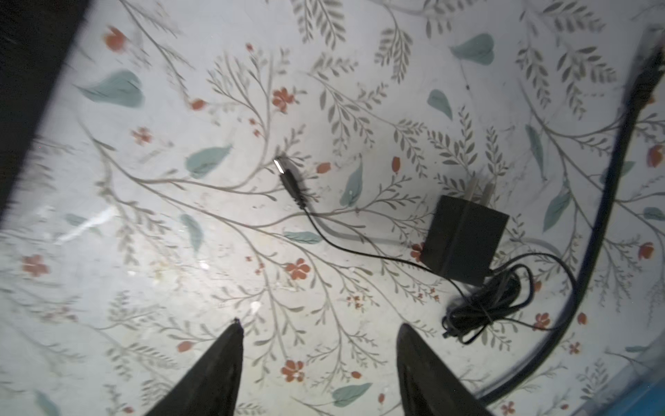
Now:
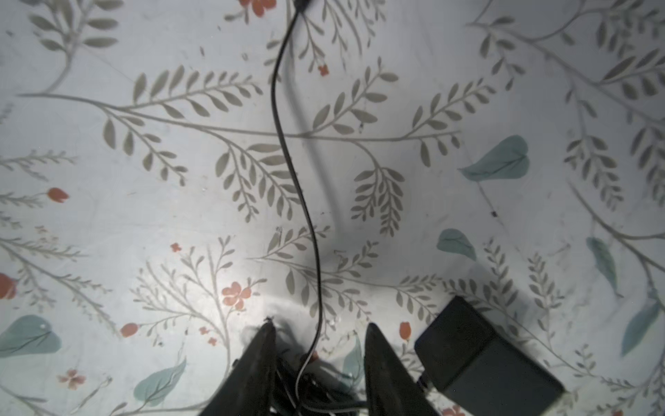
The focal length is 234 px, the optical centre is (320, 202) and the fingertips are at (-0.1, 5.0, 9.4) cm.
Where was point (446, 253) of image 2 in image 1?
[433, 109]
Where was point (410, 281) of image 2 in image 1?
[406, 124]
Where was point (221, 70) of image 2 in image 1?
out of view
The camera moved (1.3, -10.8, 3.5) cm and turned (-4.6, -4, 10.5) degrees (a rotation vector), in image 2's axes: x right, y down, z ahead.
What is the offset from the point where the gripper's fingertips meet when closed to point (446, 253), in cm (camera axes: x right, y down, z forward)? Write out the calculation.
In image 1: (433, 109)
Lens distortion: small
Corrected for the turn = (433, 109) rotated by (4.6, 4, -10.5) degrees = (437, 60)
Parallax in y = 60 - 253 = -193 px
Pixels from centre = 60 - 202 = -142 px
Depth = (focal length * move down - pixels from centre * move ahead) / parallax = (234 * (-10.8) - (-142) * 3.5) / (-193) = (-2527.2 - (-497)) / (-193) = -2030.2 / (-193) = 10.5 cm
Right of the camera ~ 5.7 cm
Down from the camera ~ 2.1 cm
Offset = (right, down, depth) - fingertips = (5.7, 2.1, 10.5) - (-0.1, 5.0, 9.4) = (5.8, -2.9, 1.1) cm
Between the fingers? no
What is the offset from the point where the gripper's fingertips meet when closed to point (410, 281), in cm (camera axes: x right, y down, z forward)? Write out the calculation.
In image 1: (406, 124)
Lens distortion: small
Corrected for the turn = (406, 124) rotated by (4.6, 4, -10.5) degrees = (410, 83)
Parallax in y = 83 - 281 = -198 px
Pixels from centre = 83 - 202 = -119 px
Depth = (focal length * move down - pixels from centre * move ahead) / parallax = (234 * (-10.8) - (-119) * 3.5) / (-198) = (-2527.2 - (-416.5)) / (-198) = -2110.7 / (-198) = 10.7 cm
Right of the camera ~ 4.1 cm
Down from the camera ~ 3.4 cm
Offset = (right, down, depth) - fingertips = (4.1, 3.4, 10.7) - (-0.1, 5.0, 9.4) = (4.2, -1.6, 1.3) cm
Between the fingers? no
